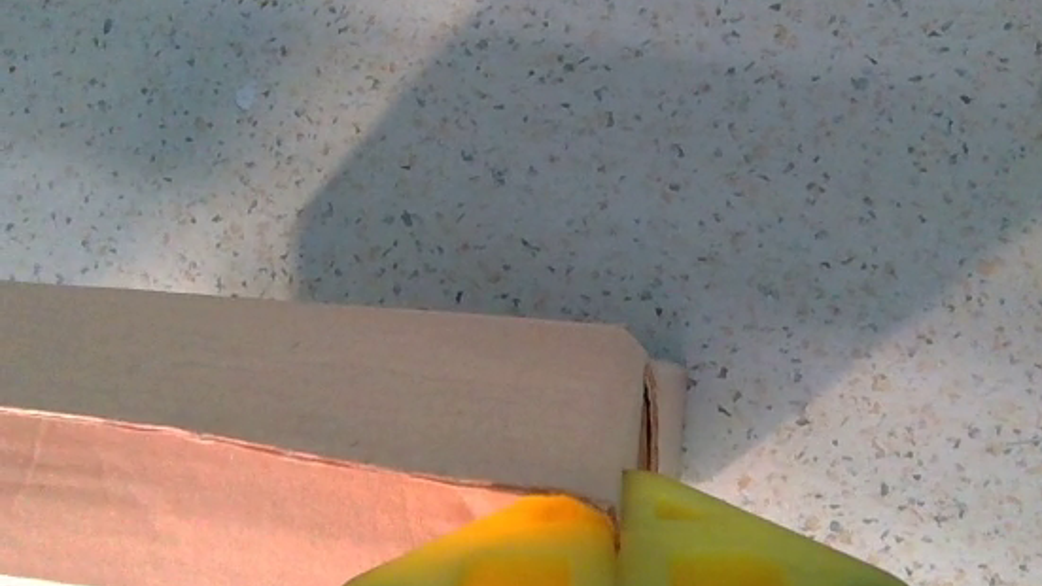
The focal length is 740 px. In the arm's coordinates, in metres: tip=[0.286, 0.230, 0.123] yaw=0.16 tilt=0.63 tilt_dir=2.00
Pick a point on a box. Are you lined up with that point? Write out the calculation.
Box: at (212, 454)
Going straight down, the gripper lands at: (697, 425)
Gap right in the image ~ -0.054 m
Gap up in the image ~ 0.008 m (measured in the arm's xy plane; from this camera angle, the point appears below the landing spot)
Image right, in the arm's axes = (cos(yaw), sin(yaw)) = (cos(0.16), sin(0.16)) = (0.987, 0.159)
Image up, in the arm's axes = (-sin(yaw), cos(yaw)) = (-0.159, 0.987)
Move = gap right * image right + gap up * image up = -0.054 * (0.987, 0.159) + 0.008 * (-0.159, 0.987) = (-0.055, -0.001) m
New position = tip + move = (0.286, 0.230) + (-0.055, -0.001) = (0.231, 0.229) m
Length of the move = sqrt((-0.055)**2 + (-0.001)**2) = 0.055 m
Lined up (within 0.02 m)? 0.055 >= 0.02, so no
